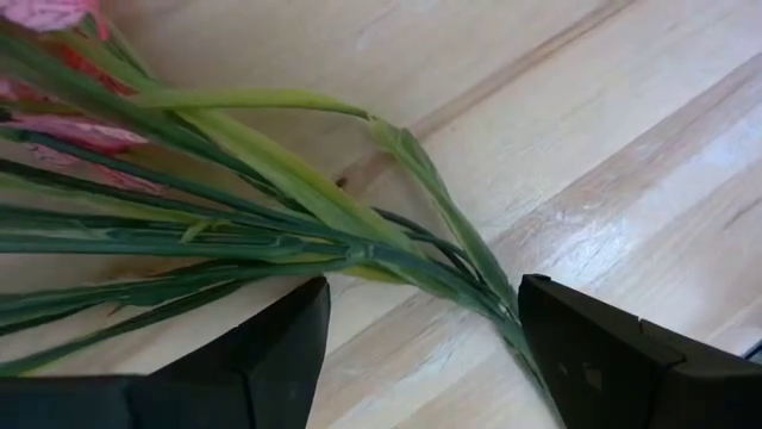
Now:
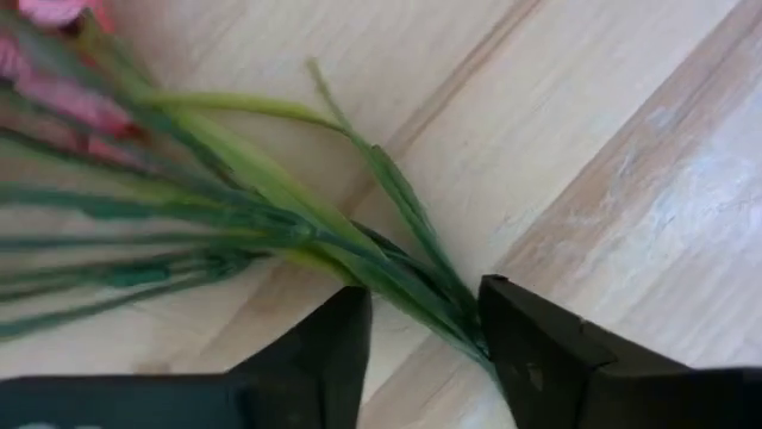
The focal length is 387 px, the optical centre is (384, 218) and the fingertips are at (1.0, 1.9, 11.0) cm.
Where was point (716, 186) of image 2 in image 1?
[654, 216]
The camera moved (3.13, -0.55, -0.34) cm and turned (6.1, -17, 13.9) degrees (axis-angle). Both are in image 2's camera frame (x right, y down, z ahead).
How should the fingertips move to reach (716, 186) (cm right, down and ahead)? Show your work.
Same point in image 1: (654, 216)
Lens distortion: small
Without the rotation = (654, 216) rotated by (-6.1, 17, -13.9) degrees = (867, 161)
Shift in x = 867 - 716 = 151 px
Pixels from centre = 867 - 384 = 483 px
Depth = (focal length * move right - pixels from centre * move ahead) / shift = (387 * 3.13 - 483 * (-0.34)) / 151 = (1211.31 - (-164.22)) / 151 = 1375.53 / 151 = 9.1 cm
Right of the camera = (x - centre x) * depth / focal length = (716 - 384) * 9.1 / 387 = 7.8 cm
Down from the camera = (y - centre y) * depth / focal length = (186 - 218) * 9.1 / 387 = -0.8 cm
Offset = (right, down, depth) - fingertips = (7.8, -0.8, 9.1) - (1.0, 1.9, 11.0) = (6.8, -2.7, -1.9) cm
Would the fingertips close on that exact spot? no
